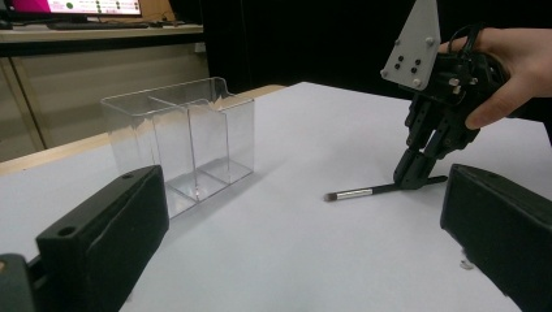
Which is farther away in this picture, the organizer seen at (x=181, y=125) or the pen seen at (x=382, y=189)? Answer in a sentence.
Seen from the camera, of the organizer seen at (x=181, y=125) and the pen seen at (x=382, y=189) the further one is the pen.
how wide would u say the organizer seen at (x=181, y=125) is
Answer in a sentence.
From the image, the width of the organizer seen at (x=181, y=125) is estimated at 13.1cm.
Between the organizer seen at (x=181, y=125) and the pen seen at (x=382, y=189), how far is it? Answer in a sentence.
The actual distance between the pen seen at (x=382, y=189) and the organizer seen at (x=181, y=125) is close to 20.9cm.
